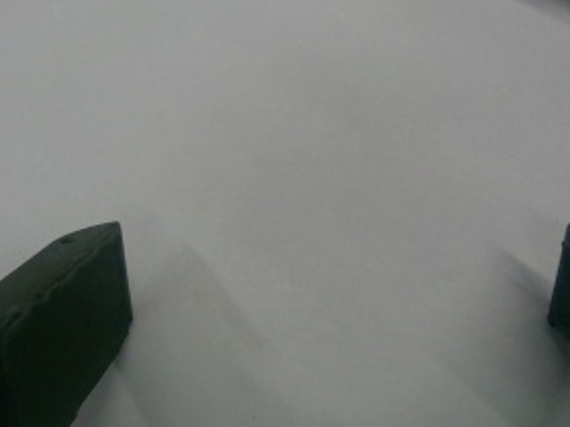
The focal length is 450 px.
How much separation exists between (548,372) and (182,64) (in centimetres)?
11.9

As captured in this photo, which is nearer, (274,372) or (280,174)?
(274,372)

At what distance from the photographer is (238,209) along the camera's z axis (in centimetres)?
11.2

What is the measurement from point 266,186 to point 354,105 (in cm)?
3.5

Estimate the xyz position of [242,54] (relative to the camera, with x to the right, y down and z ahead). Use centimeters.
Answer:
(-1.3, -4.7, 13.1)

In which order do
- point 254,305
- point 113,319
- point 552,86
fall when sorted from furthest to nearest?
point 552,86
point 254,305
point 113,319

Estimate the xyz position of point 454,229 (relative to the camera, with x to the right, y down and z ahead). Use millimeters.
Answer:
(42, 4, 108)

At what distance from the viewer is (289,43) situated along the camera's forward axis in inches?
5.24

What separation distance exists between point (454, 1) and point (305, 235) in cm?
9.4

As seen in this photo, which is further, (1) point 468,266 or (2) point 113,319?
(1) point 468,266

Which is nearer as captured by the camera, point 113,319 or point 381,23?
point 113,319

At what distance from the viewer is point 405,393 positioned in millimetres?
93

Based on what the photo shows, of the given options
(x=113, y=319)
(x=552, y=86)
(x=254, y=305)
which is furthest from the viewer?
(x=552, y=86)

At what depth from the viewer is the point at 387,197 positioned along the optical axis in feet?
0.368

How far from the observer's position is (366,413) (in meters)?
0.091

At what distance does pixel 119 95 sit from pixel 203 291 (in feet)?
0.204

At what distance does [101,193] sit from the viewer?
11.1cm

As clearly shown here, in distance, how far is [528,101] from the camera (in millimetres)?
124

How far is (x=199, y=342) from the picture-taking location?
0.322 feet

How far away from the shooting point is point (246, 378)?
95 millimetres

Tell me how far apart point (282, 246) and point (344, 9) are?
0.082 metres

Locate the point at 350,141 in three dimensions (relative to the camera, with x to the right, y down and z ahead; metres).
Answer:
(0.018, -0.019, 0.119)

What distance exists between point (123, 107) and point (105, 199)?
29 mm
